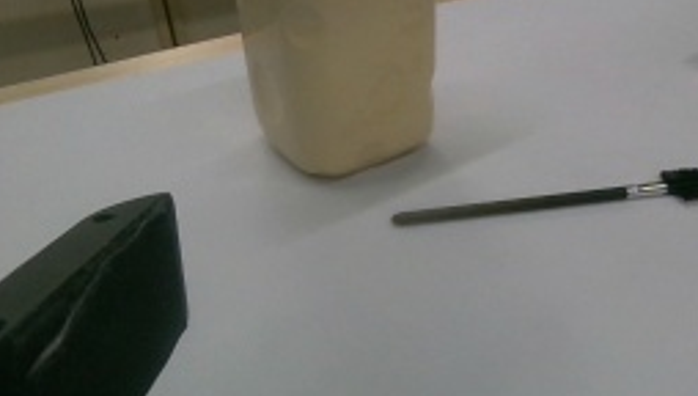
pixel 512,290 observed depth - 23.4 centimetres
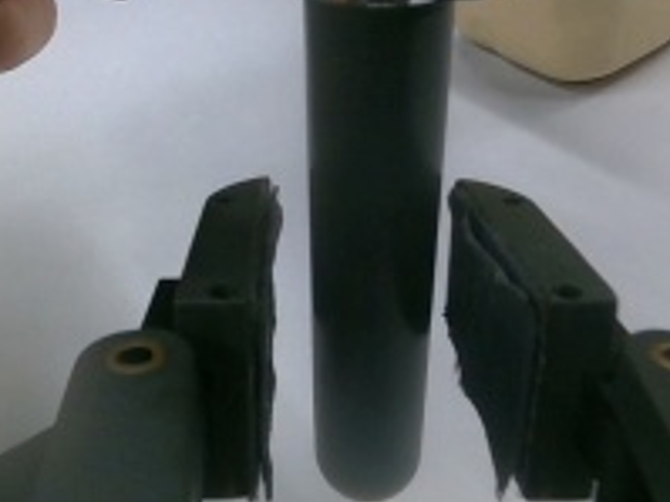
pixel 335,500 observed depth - 17.6 centimetres
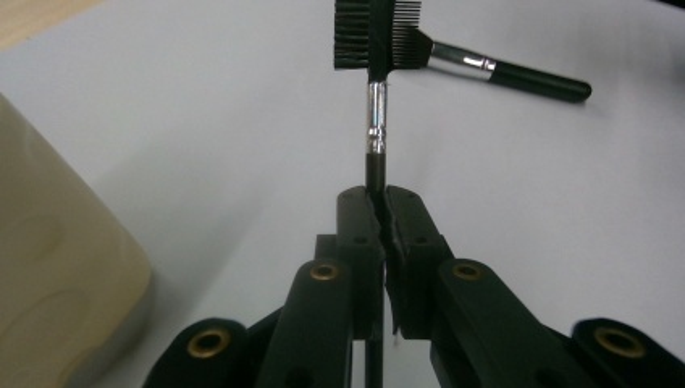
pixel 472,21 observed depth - 32.8 centimetres
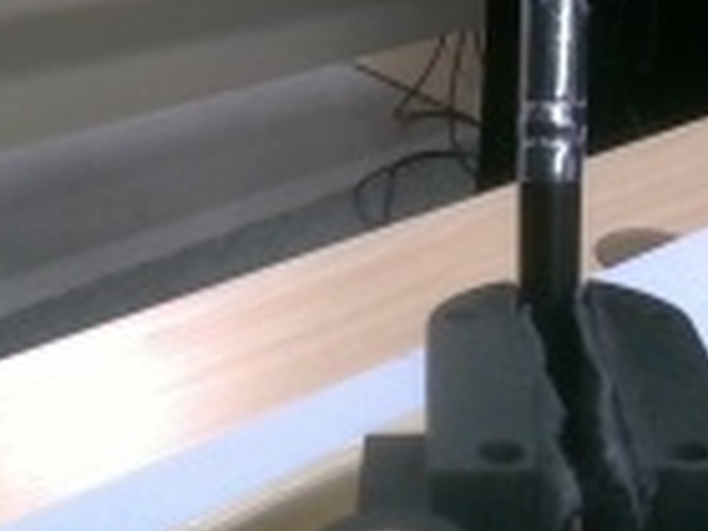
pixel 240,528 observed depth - 14.2 centimetres
